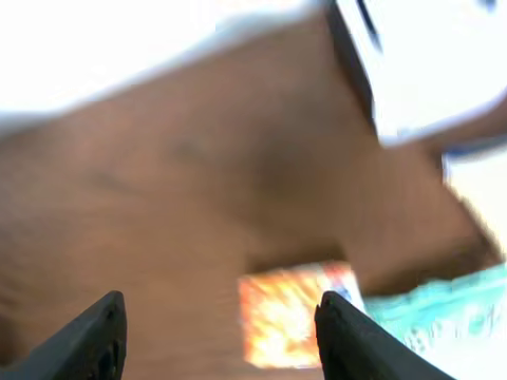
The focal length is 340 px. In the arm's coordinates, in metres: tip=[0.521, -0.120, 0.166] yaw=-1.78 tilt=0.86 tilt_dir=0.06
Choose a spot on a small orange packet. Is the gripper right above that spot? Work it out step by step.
Small orange packet: at (294, 316)
Spot straight below the gripper: (280, 317)
Error right in the picture ≈ 0.009 m
Error up in the picture ≈ 0.001 m
Picture right, in the arm's axes = (cos(yaw), sin(yaw)) = (cos(-1.78), sin(-1.78)) = (-0.208, -0.978)
Picture up, in the arm's axes = (-sin(yaw), cos(yaw)) = (0.978, -0.208)
Move = error right × picture right + error up × picture up = 0.009 × (-0.208, -0.978) + 0.001 × (0.978, -0.208) = (-0.001, -0.009) m
Target = tip + move = (0.521, -0.120) + (-0.001, -0.009) = (0.520, -0.129) m
Distance to move = √((-0.001)² + (-0.009)²) = 0.009 m
Lined up (within 0.02 m)? 0.009 < 0.02, so yes
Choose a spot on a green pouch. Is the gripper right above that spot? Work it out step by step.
Green pouch: at (453, 310)
Spot straight below the gripper: (280, 317)
Error right in the picture ≈ 0.100 m
Error up in the picture ≈ 0.004 m
Picture right, in the arm's axes = (cos(yaw), sin(yaw)) = (cos(-1.78), sin(-1.78)) = (-0.208, -0.978)
Picture up, in the arm's axes = (-sin(yaw), cos(yaw)) = (0.978, -0.208)
Move = error right × picture right + error up × picture up = 0.100 × (-0.208, -0.978) + 0.004 × (0.978, -0.208) = (-0.017, -0.099) m
Target = tip + move = (0.521, -0.120) + (-0.017, -0.099) = (0.504, -0.219) m
Distance to move = √((-0.017)² + (-0.099)²) = 0.100 m
Lined up (within 0.02 m)? 0.100 ≥ 0.02, so no
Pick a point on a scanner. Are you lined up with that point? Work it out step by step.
Scanner: at (436, 63)
Spot straight below the gripper: (280, 317)
Error right in the picture ≈ 0.109 m
Error up in the picture ≈ 0.148 m
Picture right, in the arm's axes = (cos(yaw), sin(yaw)) = (cos(-1.78), sin(-1.78)) = (-0.208, -0.978)
Picture up, in the arm's axes = (-sin(yaw), cos(yaw)) = (0.978, -0.208)
Move = error right × picture right + error up × picture up = 0.109 × (-0.208, -0.978) + 0.148 × (0.978, -0.208) = (0.122, -0.137) m
Target = tip + move = (0.521, -0.120) + (0.122, -0.137) = (0.643, -0.257) m
Distance to move = √(0.122² + (-0.137)²) = 0.183 m
Lined up (within 0.02 m)? 0.183 ≥ 0.02, so no
